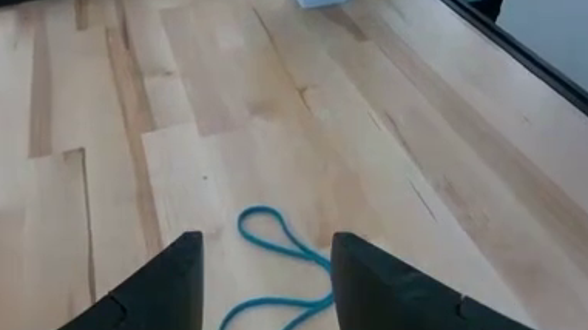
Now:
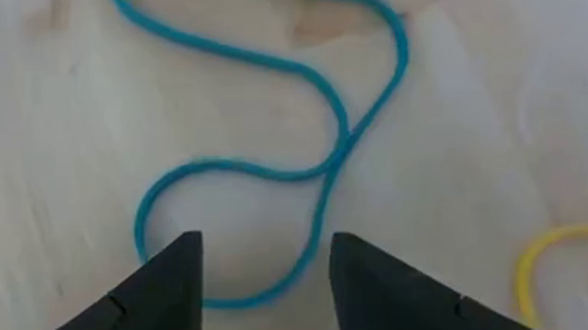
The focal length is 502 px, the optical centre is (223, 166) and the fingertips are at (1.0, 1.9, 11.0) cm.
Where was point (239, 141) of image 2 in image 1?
[280, 290]
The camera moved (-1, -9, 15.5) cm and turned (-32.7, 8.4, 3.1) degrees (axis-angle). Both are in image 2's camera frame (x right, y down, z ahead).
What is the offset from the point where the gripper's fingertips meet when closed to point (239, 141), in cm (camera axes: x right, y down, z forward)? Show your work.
Match in image 1: (280, 290)
Lens distortion: small
With the camera's turn undone = (280, 290) rotated by (32.7, -8.4, -3.1) degrees = (203, -7)
Shift in y = -7 − 141 = -148 px
Pixels from centre = -7 − 166 = -173 px
Depth = (focal length × move down − pixels from centre × move ahead) ÷ shift = (502 × (-9) − (-173) × 15.5) ÷ (-148) = (-4518 − (-2681.5)) ÷ (-148) = -1836.5 ÷ (-148) = 12.4 cm
Right of the camera = (x − centre x) × depth ÷ focal length = (239 − 223) × 12.4 ÷ 502 = 0.4 cm
Down from the camera = (y − centre y) × depth ÷ focal length = (141 − 166) × 12.4 ÷ 502 = -0.6 cm
From the fingertips = (right, down, depth) − fingertips = (0.4, -0.6, 12.4) − (1.0, 1.9, 11.0) = (-0.6, -2.5, 1.4) cm
Between the fingers? no
